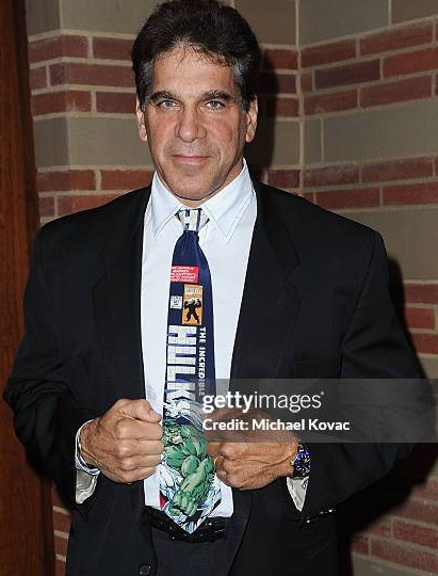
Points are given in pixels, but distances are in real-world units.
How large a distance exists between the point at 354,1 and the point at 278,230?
1522 millimetres

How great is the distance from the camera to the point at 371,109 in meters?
3.40

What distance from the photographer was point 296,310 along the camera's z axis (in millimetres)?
2166

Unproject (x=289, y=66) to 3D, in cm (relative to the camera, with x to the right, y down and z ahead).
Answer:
(28, -87, 365)

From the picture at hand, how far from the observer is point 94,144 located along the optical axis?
3175mm

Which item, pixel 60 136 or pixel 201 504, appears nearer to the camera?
pixel 201 504

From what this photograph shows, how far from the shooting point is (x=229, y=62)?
218 cm

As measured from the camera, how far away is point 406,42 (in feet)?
10.6

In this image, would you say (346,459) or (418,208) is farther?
(418,208)

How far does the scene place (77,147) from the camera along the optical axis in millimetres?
3135

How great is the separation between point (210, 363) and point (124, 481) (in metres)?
0.33

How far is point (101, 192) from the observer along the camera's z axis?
10.5ft

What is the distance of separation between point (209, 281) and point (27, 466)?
59.5 inches

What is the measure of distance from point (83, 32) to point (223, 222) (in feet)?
3.96

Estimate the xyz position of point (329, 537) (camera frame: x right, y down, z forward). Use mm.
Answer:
(276, 620, 2293)

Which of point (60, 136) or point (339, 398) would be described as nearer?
point (339, 398)

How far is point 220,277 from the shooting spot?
2.21 meters

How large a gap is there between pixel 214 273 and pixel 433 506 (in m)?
1.58

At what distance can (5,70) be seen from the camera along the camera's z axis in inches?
126

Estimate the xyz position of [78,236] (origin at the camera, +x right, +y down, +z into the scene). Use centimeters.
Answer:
(-36, -13, 236)

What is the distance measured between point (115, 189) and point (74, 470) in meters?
1.32
